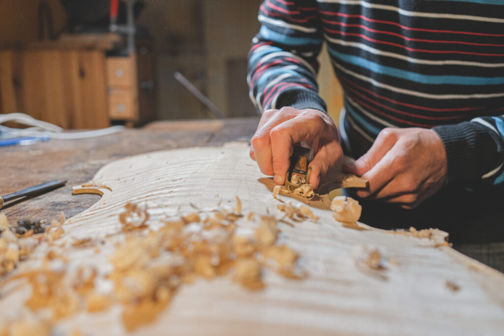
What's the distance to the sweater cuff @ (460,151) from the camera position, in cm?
56.0 cm
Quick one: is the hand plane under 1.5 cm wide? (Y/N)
N
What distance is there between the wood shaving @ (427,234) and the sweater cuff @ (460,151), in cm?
16.4 cm
